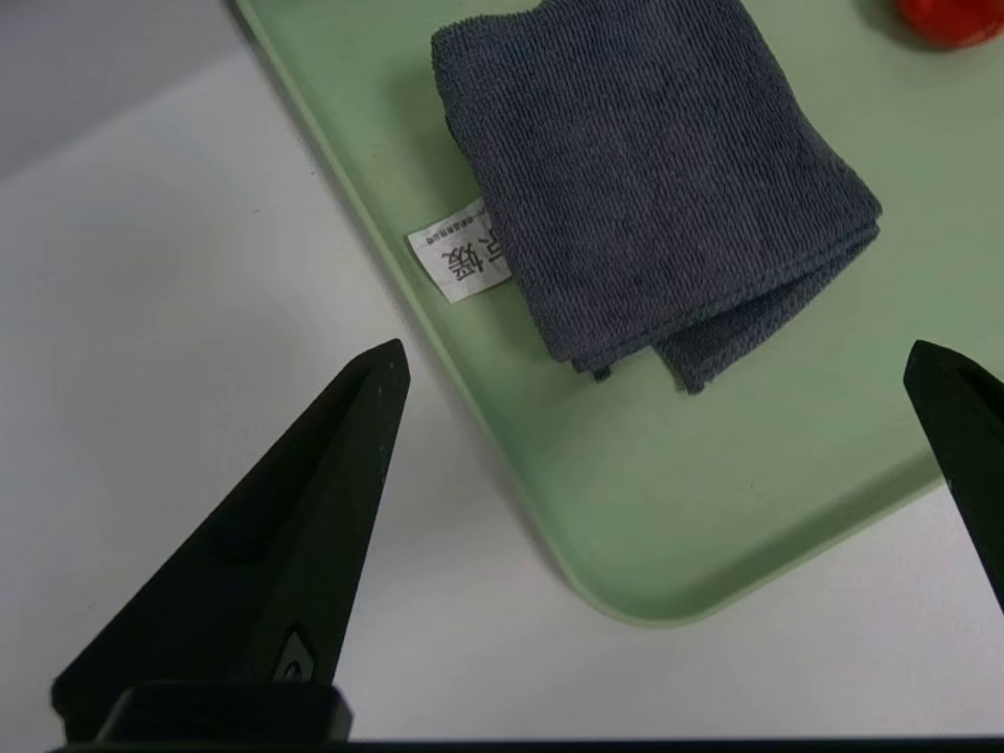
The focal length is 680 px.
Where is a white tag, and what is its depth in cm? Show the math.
Pixel: (462, 254)
Edge pixels: (444, 219), (480, 292)
Size in pixels = sqrt((480 - 444)^2 + (292 - 219)^2) = 81 px
Real size: about 2.5 cm
Depth = focal length * real size / size in pixels = 680 * 2.5 / 81 = 21.0 cm
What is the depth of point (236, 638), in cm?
6.6
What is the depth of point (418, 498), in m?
0.221
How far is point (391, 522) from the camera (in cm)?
22.1
